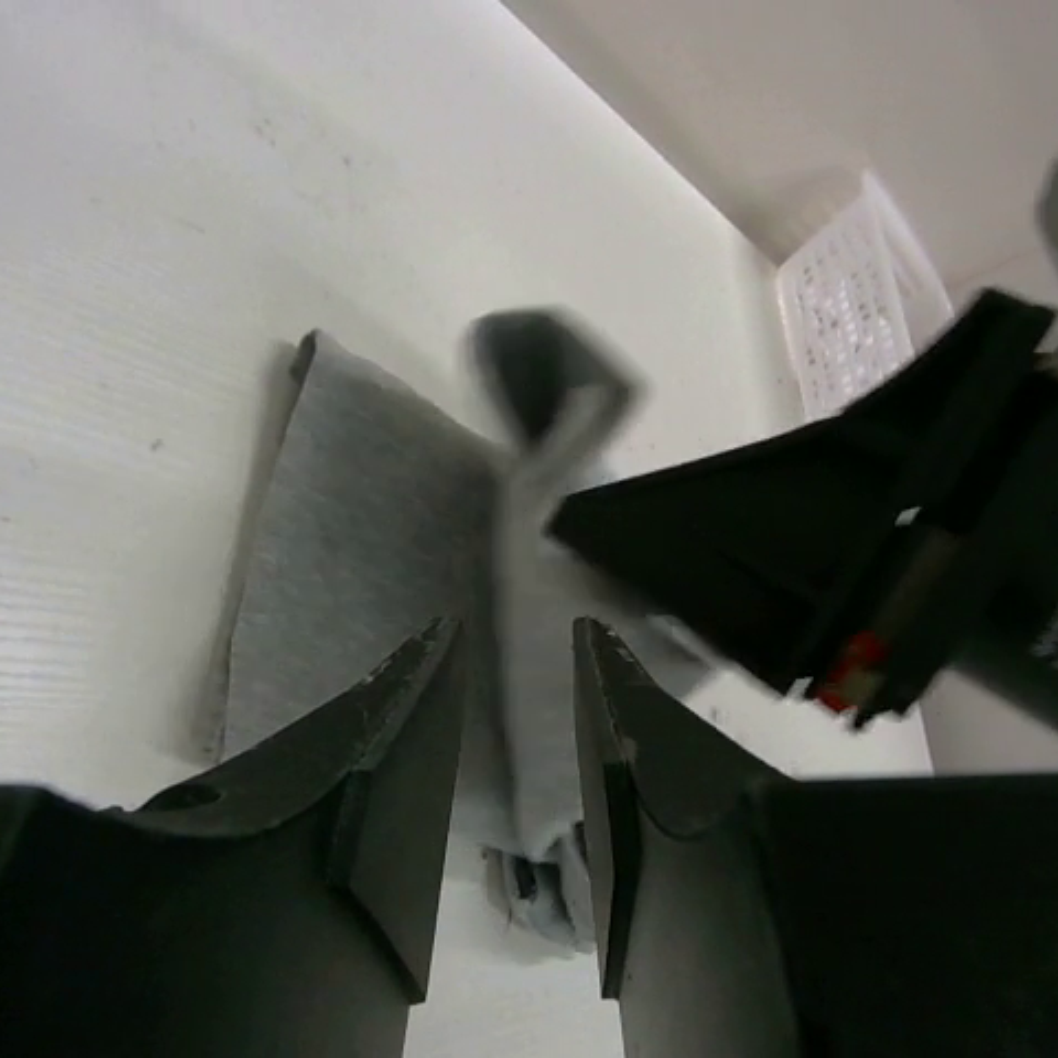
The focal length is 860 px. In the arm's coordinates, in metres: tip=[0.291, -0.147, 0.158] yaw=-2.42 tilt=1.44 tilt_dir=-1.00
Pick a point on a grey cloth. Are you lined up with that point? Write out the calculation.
Grey cloth: pixel (397, 519)
Where the gripper would land if lowered straight down: (119, 764)
Error right in the image: about 0.081 m
Error up in the image: about 0.109 m
Image right, in the arm's axes = (cos(yaw), sin(yaw)) = (cos(-2.42), sin(-2.42)) = (-0.751, -0.661)
Image up, in the arm's axes = (-sin(yaw), cos(yaw)) = (0.661, -0.751)
Move = error right * image right + error up * image up = 0.081 * (-0.751, -0.661) + 0.109 * (0.661, -0.751) = (0.011, -0.135) m
Goal = tip + move = (0.291, -0.147) + (0.011, -0.135) = (0.302, -0.282) m
Distance to move = sqrt(0.011^2 + (-0.135)^2) = 0.135 m
Lined up (within 0.02 m)? 0.135 >= 0.02, so no
